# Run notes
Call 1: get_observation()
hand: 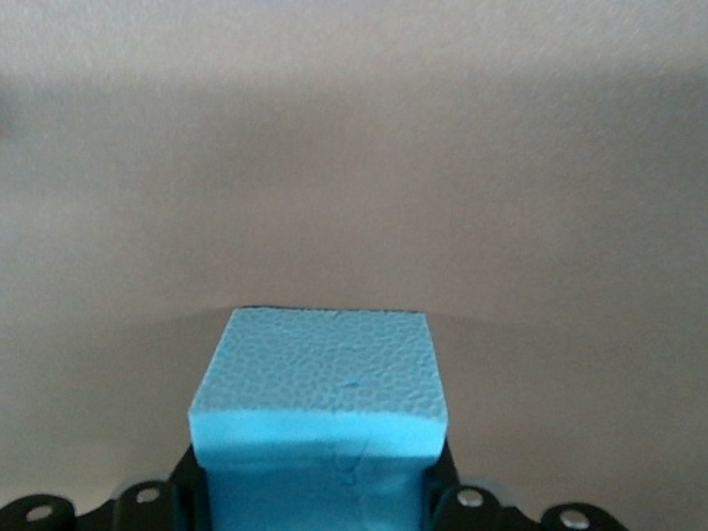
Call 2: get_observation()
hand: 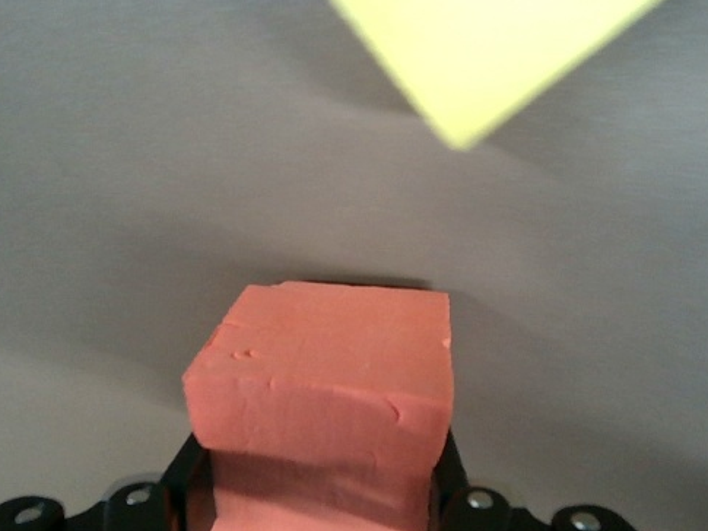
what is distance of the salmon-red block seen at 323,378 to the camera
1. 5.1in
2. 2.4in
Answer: 1
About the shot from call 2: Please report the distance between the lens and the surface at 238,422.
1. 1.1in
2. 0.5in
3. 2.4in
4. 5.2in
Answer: 4
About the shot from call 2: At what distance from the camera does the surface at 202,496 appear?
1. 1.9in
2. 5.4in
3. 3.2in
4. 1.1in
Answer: 2
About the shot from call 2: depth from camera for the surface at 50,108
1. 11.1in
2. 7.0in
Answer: 2
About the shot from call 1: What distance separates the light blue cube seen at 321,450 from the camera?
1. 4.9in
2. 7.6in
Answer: 1
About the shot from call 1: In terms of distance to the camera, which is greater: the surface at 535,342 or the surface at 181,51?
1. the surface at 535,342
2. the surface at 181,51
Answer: 1
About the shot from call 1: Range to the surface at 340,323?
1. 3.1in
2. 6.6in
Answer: 2
